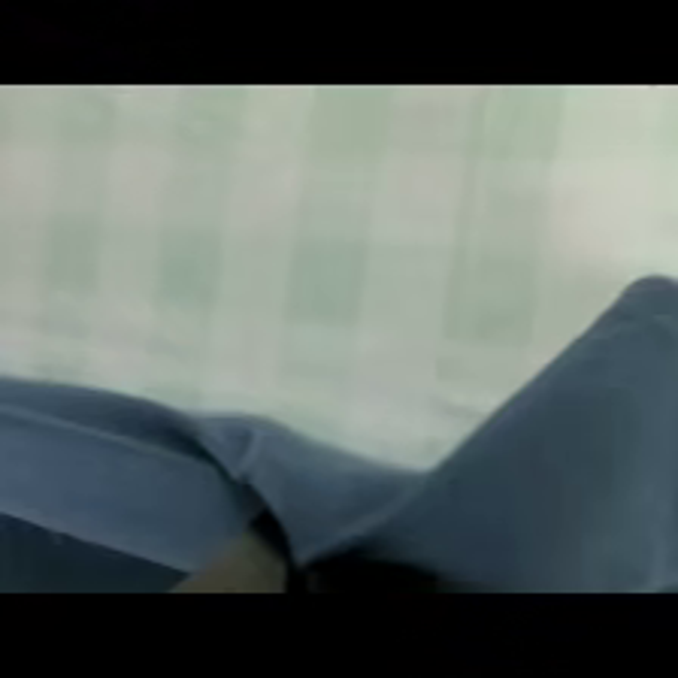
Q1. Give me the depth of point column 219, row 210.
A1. Close to 36.7 cm.

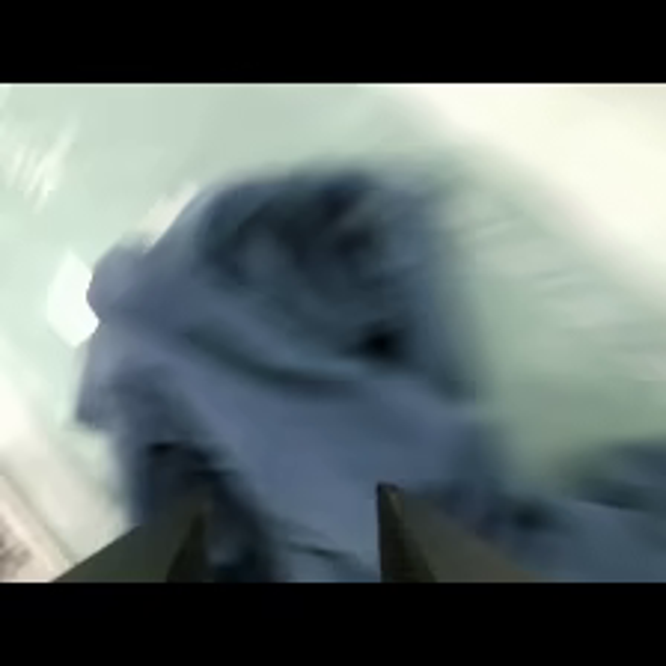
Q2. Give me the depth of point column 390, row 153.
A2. Close to 30.1 cm.

